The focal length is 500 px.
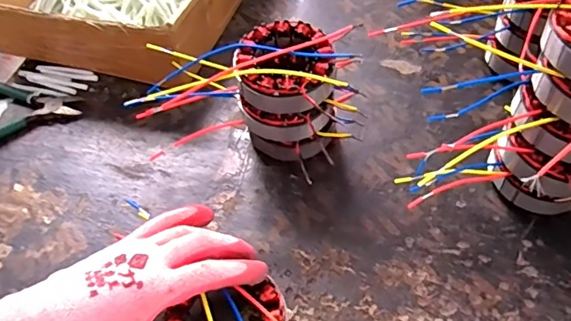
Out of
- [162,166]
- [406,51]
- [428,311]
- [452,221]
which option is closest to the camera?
[428,311]

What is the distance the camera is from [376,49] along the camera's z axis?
584mm

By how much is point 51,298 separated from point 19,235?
0.508ft

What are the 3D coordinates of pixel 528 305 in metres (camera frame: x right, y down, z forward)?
(0.195, 0.116, 0.397)

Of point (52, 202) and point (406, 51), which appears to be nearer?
point (52, 202)

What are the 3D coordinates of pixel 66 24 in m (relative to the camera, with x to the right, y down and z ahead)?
(-0.216, -0.136, 0.501)

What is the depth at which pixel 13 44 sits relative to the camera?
22.13 inches

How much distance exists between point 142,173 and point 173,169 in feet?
0.09

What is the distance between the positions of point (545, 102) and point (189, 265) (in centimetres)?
28.3

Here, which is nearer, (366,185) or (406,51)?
(366,185)

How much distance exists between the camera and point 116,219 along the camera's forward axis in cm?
46.4

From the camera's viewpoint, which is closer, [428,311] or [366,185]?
[428,311]

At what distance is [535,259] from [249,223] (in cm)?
24.9

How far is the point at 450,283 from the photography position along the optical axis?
41.2 centimetres

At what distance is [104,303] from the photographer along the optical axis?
329 mm

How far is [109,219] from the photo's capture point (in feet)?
1.52

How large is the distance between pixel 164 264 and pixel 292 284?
0.12m

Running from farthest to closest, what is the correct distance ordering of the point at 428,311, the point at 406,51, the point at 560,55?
1. the point at 406,51
2. the point at 428,311
3. the point at 560,55

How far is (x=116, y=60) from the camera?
1.767 ft

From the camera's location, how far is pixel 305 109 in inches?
16.61

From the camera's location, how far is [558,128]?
360mm

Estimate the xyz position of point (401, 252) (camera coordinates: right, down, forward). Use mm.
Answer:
(101, 78, 430)

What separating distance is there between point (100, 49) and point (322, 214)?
0.29 metres
